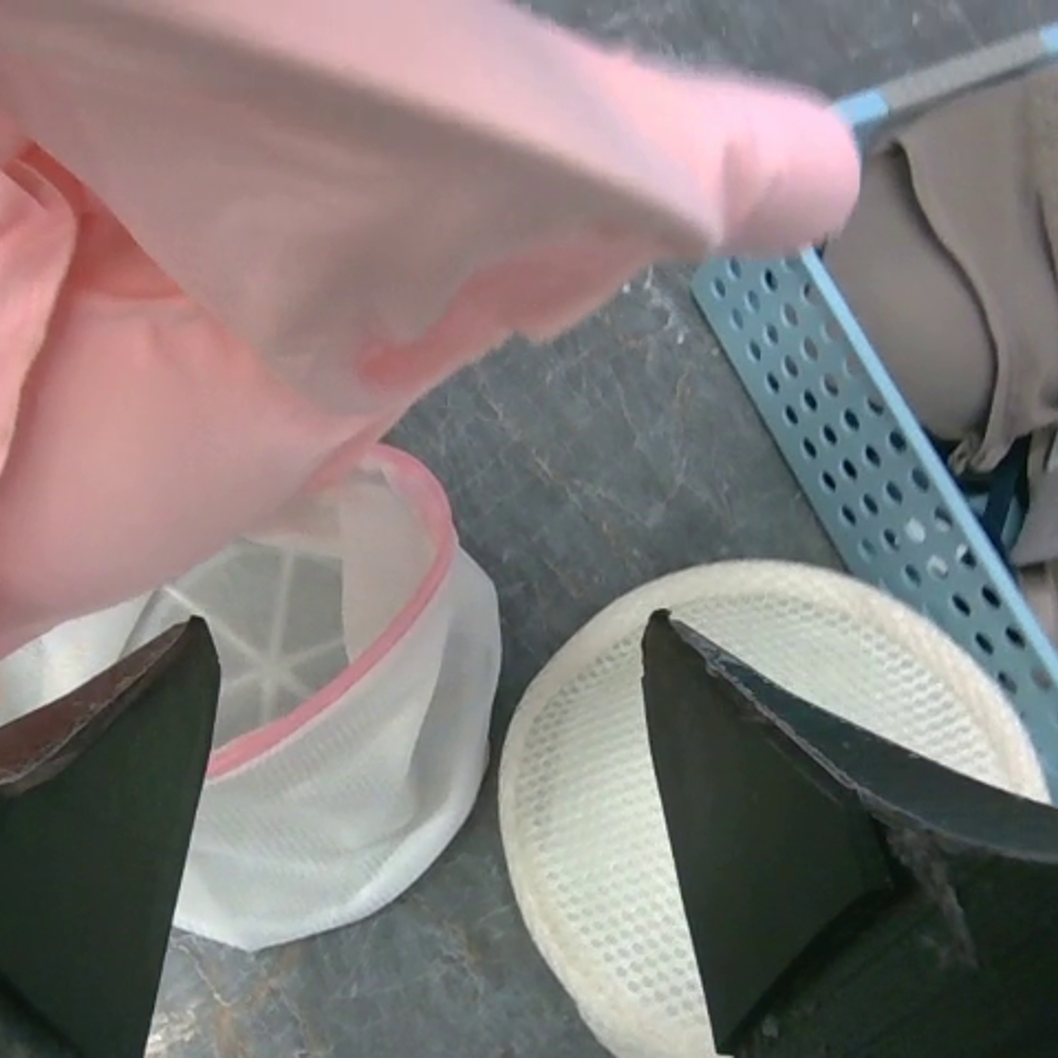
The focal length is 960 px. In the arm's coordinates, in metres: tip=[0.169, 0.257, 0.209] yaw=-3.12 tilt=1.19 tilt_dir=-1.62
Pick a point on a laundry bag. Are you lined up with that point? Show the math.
Laundry bag: at (362, 728)
Where the gripper would land if lowered straight down: (362, 718)
Gap right in the image: about 0.001 m
Gap up in the image: about -0.002 m
Image right, in the arm's axes = (cos(yaw), sin(yaw)) = (cos(-3.12), sin(-3.12)) = (-1.000, -0.022)
Image up, in the arm's axes = (-sin(yaw), cos(yaw)) = (0.022, -1.000)
Move = gap right * image right + gap up * image up = 0.001 * (-1.000, -0.022) + (-0.002) * (0.022, -1.000) = (-0.001, 0.002) m
Target = tip + move = (0.169, 0.257) + (-0.001, 0.002) = (0.168, 0.259) m
Distance to move = sqrt((-0.001)^2 + 0.002^2) = 0.002 m
Lined up (within 0.02 m)? 0.002 < 0.02, so yes
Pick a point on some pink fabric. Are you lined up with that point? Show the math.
Pink fabric: at (89, 439)
Where the gripper would land if lowered straight down: (362, 718)
Gap right in the image: about -0.051 m
Gap up in the image: about 0.027 m
Image right, in the arm's axes = (cos(yaw), sin(yaw)) = (cos(-3.12), sin(-3.12)) = (-1.000, -0.022)
Image up, in the arm's axes = (-sin(yaw), cos(yaw)) = (0.022, -1.000)
Move = gap right * image right + gap up * image up = -0.051 * (-1.000, -0.022) + 0.027 * (0.022, -1.000) = (0.052, -0.026) m
Target = tip + move = (0.169, 0.257) + (0.052, -0.026) = (0.221, 0.231) m
Distance to move = sqrt(0.052^2 + (-0.026)^2) = 0.058 m
Lined up (within 0.02 m)? 0.058 >= 0.02, so no
